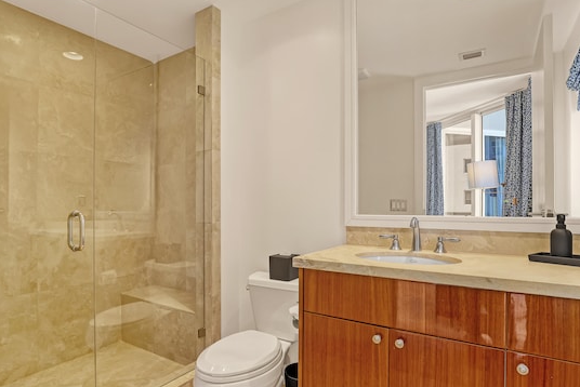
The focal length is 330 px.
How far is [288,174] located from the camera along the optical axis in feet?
6.82

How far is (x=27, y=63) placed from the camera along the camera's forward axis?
196 cm

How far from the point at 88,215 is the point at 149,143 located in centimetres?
64

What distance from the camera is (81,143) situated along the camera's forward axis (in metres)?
2.18

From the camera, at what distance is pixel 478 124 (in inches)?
62.6

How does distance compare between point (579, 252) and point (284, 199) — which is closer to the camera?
point (579, 252)

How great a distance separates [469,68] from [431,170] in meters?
0.50

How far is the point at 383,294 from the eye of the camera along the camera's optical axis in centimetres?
118

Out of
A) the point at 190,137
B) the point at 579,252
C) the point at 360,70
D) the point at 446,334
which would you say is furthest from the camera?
the point at 190,137

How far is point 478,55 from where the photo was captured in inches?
63.8

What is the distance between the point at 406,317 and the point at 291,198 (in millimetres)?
1083

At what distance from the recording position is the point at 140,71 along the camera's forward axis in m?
2.30

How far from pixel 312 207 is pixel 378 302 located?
886 millimetres

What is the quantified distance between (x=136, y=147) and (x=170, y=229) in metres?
0.63

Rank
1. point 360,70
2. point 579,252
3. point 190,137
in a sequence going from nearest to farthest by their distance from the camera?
point 579,252, point 360,70, point 190,137

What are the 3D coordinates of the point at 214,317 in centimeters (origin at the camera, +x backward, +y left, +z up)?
(-208, 49, -80)

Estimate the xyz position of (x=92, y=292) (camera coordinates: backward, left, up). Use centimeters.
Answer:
(-209, 130, -65)

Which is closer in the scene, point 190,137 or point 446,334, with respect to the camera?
point 446,334

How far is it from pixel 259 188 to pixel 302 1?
3.90ft

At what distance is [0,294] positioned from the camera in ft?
5.99

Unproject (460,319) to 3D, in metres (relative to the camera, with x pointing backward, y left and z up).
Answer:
(-1.06, -0.53, -0.40)

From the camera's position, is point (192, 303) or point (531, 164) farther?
point (192, 303)

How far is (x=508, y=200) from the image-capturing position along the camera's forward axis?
153cm
